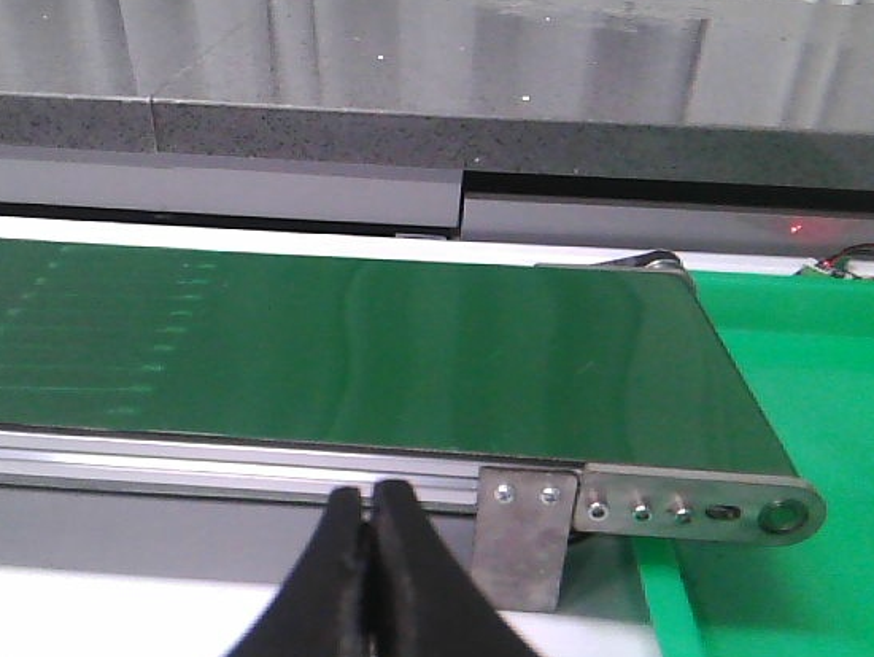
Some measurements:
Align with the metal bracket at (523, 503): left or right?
right

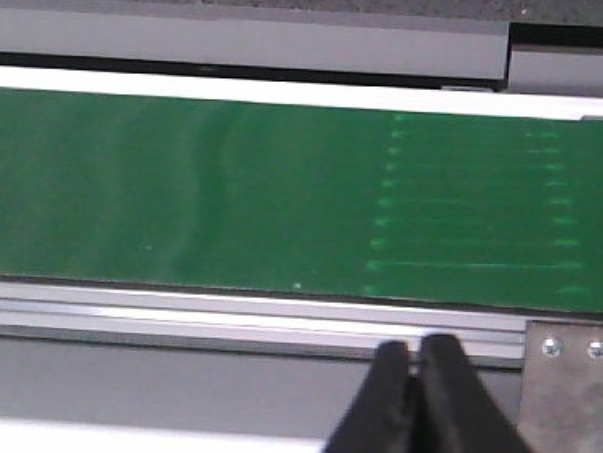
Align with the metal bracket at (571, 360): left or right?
right

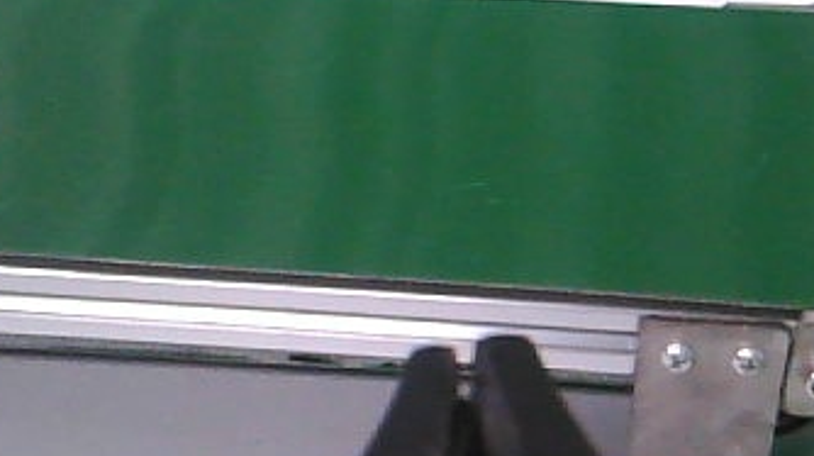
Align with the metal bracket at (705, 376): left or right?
right

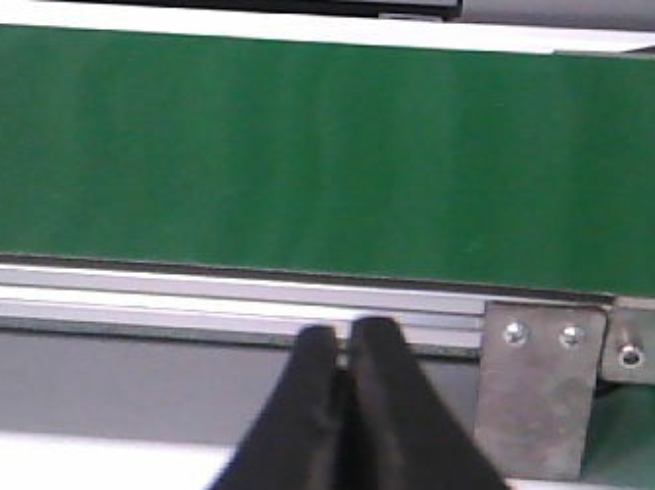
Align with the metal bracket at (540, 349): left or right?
right

